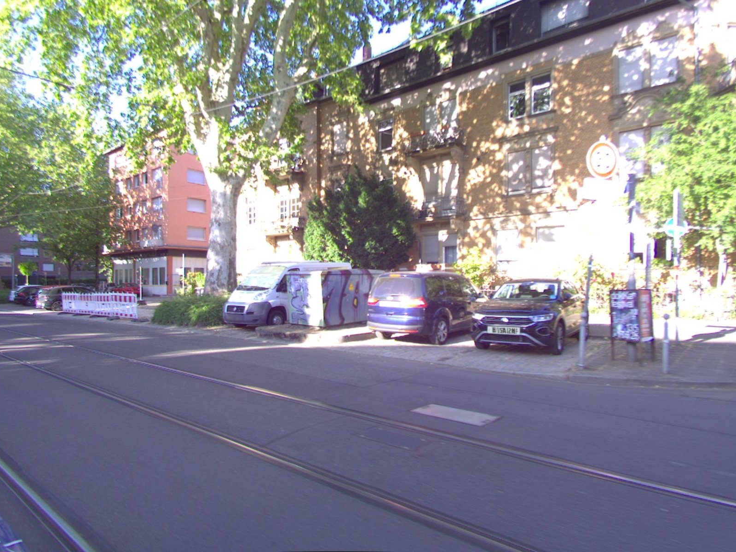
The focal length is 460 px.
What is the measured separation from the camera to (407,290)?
1070 cm

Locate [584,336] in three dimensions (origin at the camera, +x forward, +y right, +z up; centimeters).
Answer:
(1155, 525, -144)

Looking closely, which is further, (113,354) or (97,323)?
(97,323)

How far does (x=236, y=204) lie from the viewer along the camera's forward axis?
18.2 metres

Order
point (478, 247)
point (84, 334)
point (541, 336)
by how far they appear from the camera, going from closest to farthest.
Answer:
point (541, 336) → point (84, 334) → point (478, 247)

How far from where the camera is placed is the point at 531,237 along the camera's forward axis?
21828 mm

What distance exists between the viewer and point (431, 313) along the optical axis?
35.3ft

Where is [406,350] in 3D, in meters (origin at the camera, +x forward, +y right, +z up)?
(10.44, 0.86, -1.64)

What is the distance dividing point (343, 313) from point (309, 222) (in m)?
12.7

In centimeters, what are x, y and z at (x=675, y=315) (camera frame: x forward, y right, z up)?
(737, 471, -59)

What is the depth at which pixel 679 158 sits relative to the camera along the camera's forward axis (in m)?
14.9

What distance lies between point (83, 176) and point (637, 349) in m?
38.6

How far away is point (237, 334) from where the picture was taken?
14049mm

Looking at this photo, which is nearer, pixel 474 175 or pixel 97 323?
pixel 97 323

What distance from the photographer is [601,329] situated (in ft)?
43.9

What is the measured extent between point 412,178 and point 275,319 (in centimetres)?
1429

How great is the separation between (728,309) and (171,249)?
4020 centimetres

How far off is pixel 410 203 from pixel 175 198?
90.4 feet

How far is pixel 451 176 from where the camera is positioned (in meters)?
24.5

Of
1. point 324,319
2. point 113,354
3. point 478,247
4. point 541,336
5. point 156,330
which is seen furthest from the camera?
point 478,247

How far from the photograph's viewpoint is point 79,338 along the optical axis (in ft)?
42.0

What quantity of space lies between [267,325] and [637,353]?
9765 millimetres

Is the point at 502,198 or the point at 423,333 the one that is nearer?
the point at 423,333
